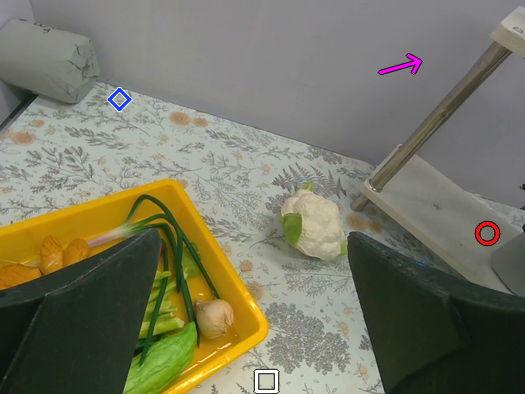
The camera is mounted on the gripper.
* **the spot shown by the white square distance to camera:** 38.8cm.
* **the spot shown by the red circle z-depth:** 58.7cm.
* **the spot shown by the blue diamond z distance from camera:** 60.4cm.
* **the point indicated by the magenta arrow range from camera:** 55.9cm.
